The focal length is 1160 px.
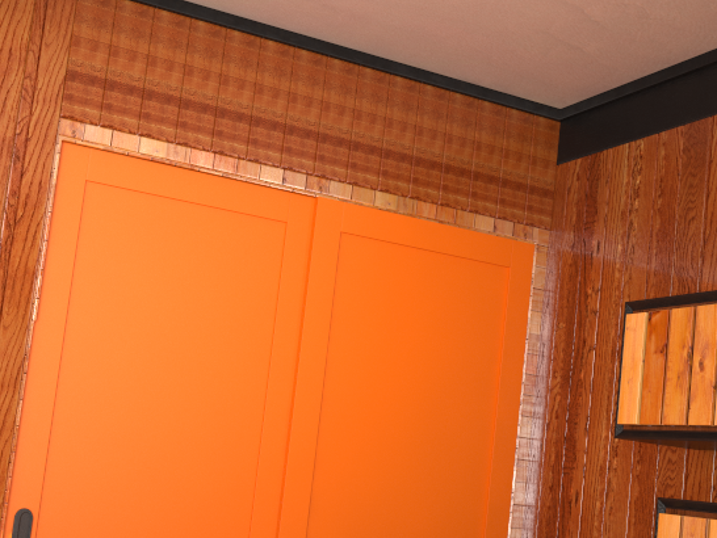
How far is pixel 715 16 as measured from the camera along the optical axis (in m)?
3.36

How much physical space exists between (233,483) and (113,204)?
3.11ft

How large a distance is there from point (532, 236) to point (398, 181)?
0.58m

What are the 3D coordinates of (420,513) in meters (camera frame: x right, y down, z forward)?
(0.21, 0.83, 3.90)

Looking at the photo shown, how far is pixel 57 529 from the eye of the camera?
3397 millimetres

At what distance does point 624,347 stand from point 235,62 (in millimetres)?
1524

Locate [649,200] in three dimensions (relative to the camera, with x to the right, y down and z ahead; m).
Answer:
(0.94, -0.22, 3.77)

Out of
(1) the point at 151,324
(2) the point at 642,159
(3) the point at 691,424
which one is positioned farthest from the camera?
(2) the point at 642,159

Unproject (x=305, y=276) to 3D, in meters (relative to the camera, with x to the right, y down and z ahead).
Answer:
(-0.17, 0.02, 3.83)

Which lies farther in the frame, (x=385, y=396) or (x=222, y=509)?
(x=385, y=396)

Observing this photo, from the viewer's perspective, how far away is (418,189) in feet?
13.2

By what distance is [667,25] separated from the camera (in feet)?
11.4

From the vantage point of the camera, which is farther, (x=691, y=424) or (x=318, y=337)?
(x=318, y=337)

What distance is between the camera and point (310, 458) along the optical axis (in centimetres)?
374

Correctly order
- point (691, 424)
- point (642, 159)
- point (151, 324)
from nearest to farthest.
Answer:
1. point (691, 424)
2. point (151, 324)
3. point (642, 159)

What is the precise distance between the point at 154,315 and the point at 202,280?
196 mm

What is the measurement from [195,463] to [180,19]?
1.39m

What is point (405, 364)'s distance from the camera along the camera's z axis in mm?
3941

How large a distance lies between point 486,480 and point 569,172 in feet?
3.75

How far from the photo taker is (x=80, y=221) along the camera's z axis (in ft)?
11.6

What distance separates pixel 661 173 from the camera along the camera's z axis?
3744 millimetres

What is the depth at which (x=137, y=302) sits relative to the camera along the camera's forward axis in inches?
141

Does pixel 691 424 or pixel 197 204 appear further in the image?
pixel 197 204
